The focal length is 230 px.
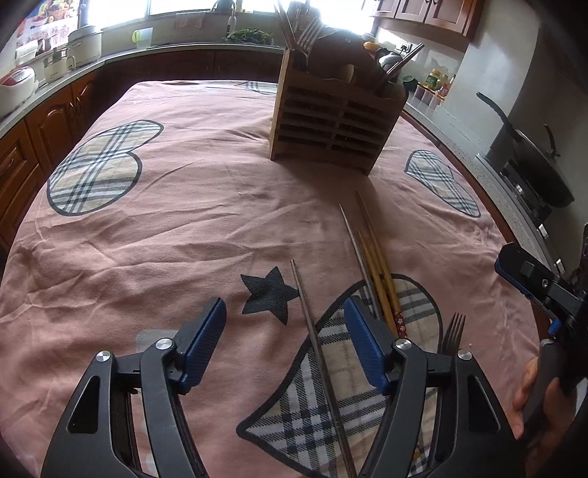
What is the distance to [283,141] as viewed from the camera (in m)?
0.250

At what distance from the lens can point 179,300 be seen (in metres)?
0.139

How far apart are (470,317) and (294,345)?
206mm

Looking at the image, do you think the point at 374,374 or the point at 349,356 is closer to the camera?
the point at 374,374

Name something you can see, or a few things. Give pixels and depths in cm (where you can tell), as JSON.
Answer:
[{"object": "fork", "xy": [453, 329], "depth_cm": 16.3}, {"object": "black pan", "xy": [529, 162]}, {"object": "single metal chopstick", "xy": [321, 363], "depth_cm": 13.7}, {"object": "pink tablecloth", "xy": [202, 228], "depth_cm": 17.8}, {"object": "wooden utensil holder", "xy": [331, 121], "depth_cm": 23.1}]

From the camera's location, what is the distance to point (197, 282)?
5.89 inches

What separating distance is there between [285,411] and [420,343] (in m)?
0.126

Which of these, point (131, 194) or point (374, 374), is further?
point (131, 194)

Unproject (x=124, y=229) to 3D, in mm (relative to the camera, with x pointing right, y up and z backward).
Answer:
(-135, 10, -160)

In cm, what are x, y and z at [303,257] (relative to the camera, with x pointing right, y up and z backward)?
(1.7, -1.3, -18.5)

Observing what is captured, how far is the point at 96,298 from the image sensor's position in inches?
4.80

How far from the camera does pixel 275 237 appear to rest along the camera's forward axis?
190mm

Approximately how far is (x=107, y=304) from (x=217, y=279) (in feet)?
0.287

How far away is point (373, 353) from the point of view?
7.4 centimetres

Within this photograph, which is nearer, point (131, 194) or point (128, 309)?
point (128, 309)

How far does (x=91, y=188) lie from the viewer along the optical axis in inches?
6.95

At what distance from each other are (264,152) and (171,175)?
0.121 metres

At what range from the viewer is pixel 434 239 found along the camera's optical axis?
0.778 feet
